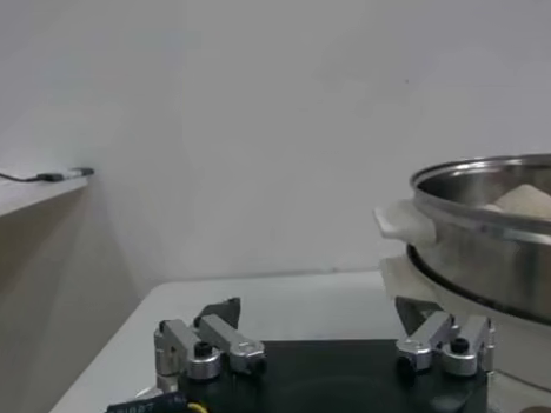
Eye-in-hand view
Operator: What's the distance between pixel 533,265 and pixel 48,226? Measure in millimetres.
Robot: Around 749 mm.
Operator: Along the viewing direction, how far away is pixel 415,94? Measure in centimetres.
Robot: Around 60.6 cm.
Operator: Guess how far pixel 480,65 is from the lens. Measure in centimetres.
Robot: Approximately 58.4 cm.
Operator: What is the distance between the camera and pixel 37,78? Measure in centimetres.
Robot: The depth is 65.7 cm.
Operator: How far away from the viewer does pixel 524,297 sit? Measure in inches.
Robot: It's 9.7 in away.
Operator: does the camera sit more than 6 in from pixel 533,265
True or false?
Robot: True.
